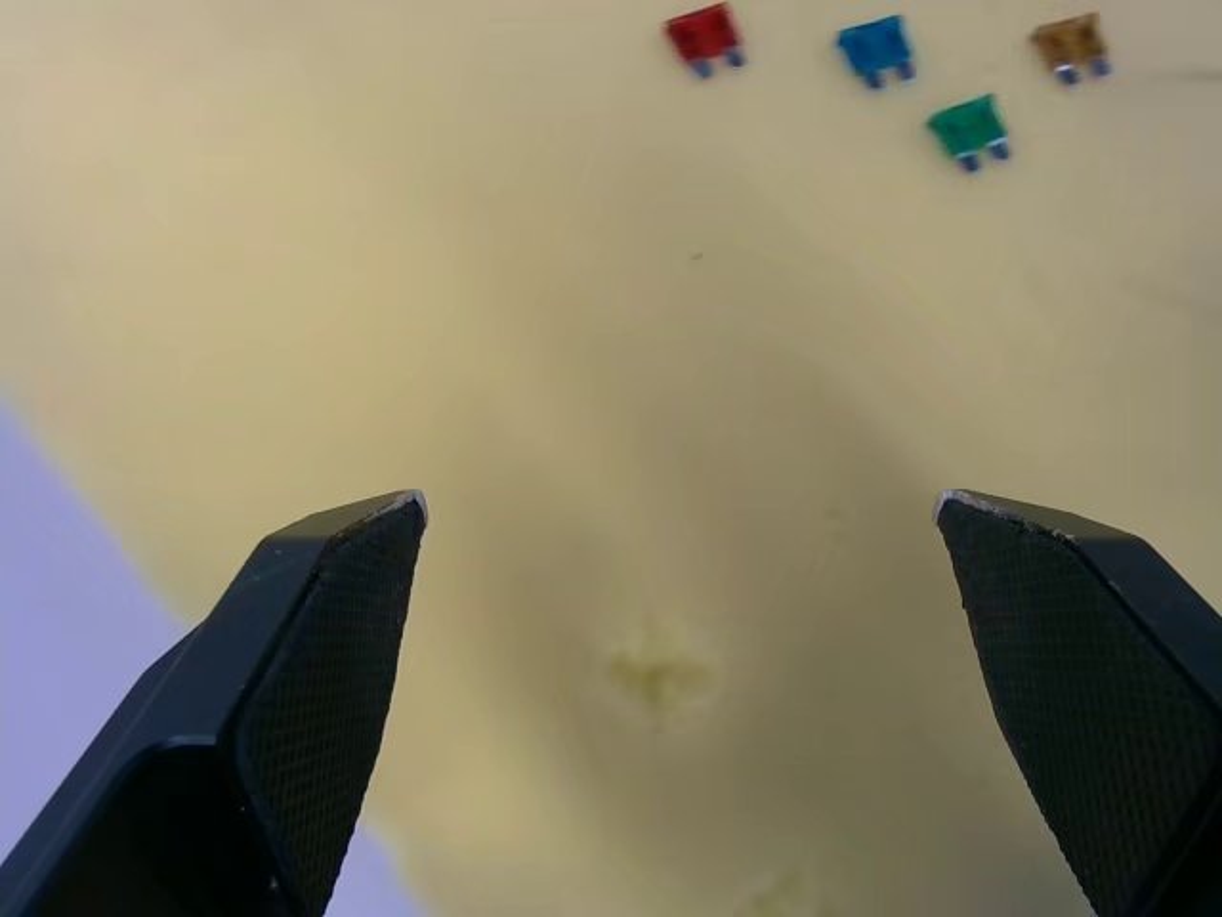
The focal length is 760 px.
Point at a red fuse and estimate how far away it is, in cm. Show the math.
Position in the image: (707, 37)
Edge pixels: (679, 51), (735, 32)
Size in the image = sqrt((735 - 679)^2 + (51 - 32)^2) = 59 px
True size: about 1.7 cm
Depth = focal length * true size / size in the image = 760 * 1.7 / 59 = 21.9 cm
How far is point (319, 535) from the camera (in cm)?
7.5
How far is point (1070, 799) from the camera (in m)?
0.073
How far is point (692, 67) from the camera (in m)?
0.208
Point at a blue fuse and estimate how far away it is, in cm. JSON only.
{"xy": [875, 48], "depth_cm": 20.6}
